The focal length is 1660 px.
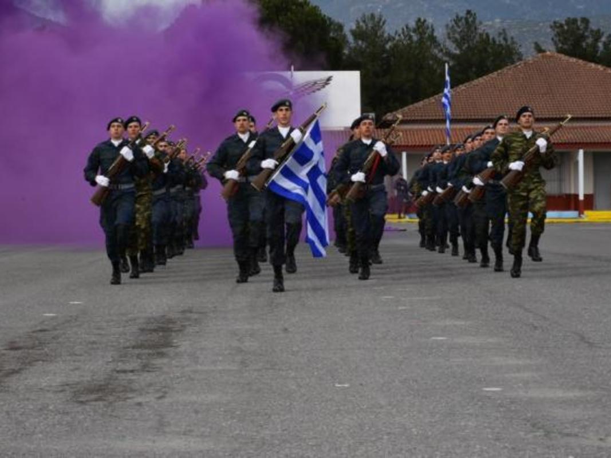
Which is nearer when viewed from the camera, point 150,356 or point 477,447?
point 477,447

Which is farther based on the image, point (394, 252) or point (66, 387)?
point (394, 252)

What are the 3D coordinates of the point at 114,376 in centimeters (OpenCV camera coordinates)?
(-106, 82, 919)

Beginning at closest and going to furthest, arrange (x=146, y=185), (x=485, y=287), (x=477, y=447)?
(x=477, y=447)
(x=485, y=287)
(x=146, y=185)

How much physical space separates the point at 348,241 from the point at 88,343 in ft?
29.8

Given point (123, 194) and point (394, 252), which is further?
point (394, 252)

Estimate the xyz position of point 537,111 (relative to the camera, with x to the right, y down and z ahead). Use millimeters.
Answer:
(8627, -4356, 61635)

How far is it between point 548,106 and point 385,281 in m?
45.5

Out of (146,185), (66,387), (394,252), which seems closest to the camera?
(66,387)

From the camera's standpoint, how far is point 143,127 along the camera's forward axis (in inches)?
768

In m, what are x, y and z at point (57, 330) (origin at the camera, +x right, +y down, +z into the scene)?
(-1.79, 0.73, 11.94)

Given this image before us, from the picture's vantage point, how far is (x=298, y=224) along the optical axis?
16.9 m

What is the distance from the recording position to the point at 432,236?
26.2m

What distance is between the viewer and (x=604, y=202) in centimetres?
5936

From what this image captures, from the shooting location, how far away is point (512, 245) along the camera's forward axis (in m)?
17.8

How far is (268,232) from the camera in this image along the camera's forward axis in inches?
663

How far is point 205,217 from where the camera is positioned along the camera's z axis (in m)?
32.3

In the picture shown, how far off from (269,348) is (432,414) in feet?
9.80

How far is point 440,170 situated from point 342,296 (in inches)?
422

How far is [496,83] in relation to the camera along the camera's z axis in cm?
6497

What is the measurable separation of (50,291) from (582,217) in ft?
122

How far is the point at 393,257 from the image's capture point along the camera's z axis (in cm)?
2305

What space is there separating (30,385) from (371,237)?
923 cm
